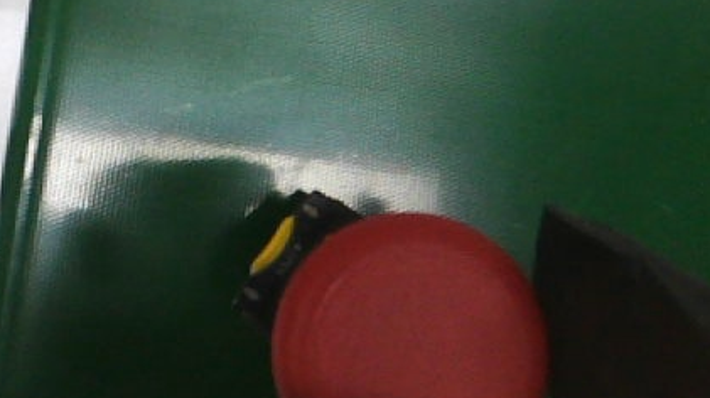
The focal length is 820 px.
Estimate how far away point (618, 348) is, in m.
0.090
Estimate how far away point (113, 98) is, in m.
0.190
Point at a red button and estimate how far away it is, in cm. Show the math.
Pixel: (410, 336)
Edge pixels: (274, 355), (547, 355)
Size in pixels = 547 - 274 = 273 px
Real size ~ 3.7 cm
Depth = focal length * real size / size in pixels = 820 * 3.7 / 273 = 11.1 cm
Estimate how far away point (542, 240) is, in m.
0.111
